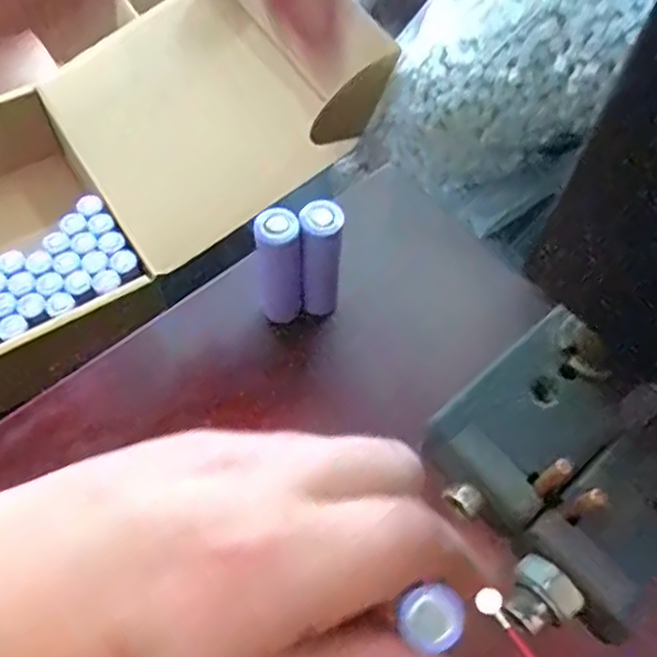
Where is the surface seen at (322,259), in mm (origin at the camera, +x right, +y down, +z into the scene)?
(-2, -23, 226)

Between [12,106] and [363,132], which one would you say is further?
[12,106]

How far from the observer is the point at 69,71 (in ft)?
1.320

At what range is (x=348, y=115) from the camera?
12.75 inches

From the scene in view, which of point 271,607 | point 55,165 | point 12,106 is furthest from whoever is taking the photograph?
point 55,165

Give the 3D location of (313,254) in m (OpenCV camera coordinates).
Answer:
(-0.005, -0.025, 0.221)

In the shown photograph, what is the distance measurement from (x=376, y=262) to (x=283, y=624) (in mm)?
286

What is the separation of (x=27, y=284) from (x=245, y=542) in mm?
252

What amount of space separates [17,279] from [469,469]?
11.07 inches

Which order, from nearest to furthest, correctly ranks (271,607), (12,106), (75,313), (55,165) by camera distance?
(271,607) < (75,313) < (12,106) < (55,165)

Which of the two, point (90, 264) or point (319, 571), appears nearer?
point (319, 571)

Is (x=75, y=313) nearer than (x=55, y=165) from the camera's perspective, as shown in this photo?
Yes

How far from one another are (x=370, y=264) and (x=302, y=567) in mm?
282

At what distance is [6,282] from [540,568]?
301mm

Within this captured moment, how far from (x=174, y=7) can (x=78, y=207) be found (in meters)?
0.150

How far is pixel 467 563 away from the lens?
161 mm

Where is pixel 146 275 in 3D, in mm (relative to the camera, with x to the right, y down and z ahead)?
(-94, -28, 341)

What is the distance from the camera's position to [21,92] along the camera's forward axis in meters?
0.394

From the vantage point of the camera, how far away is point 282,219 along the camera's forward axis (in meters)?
0.208

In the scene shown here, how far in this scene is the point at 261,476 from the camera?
0.158 metres

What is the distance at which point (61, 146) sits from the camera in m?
0.442

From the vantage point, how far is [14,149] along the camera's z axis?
0.423 meters

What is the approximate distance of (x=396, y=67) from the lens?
1.059ft
